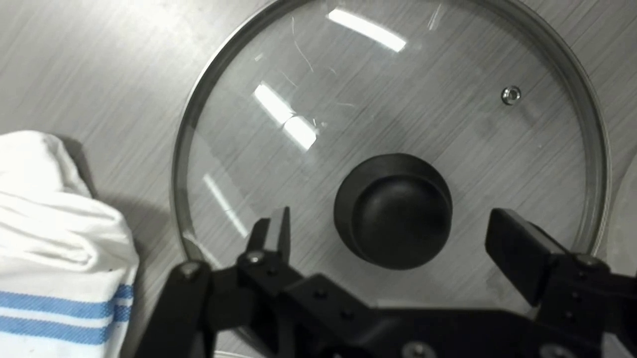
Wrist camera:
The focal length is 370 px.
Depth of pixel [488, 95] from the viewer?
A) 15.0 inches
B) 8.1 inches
B

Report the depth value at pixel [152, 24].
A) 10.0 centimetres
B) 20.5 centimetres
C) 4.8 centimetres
B

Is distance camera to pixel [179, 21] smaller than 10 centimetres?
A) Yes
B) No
B

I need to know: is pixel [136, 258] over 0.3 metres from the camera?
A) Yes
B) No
B

